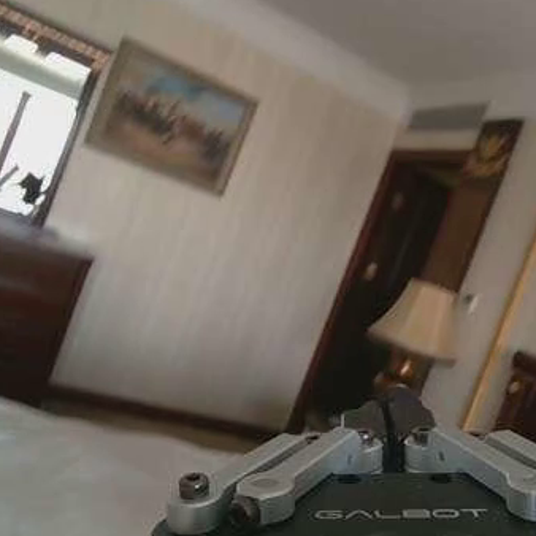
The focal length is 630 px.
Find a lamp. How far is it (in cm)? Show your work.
Pixel: (417, 327)
Edge pixels: (368, 332), (454, 332)
Size in pixels = 454 - 368 = 86 px
Actual size ≈ 37.7 cm
Depth = focal length * actual size / size in pixels = 630 * 37.7 / 86 = 276.2 cm
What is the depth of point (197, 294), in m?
3.546
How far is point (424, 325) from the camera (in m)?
2.692
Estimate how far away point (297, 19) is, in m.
3.427
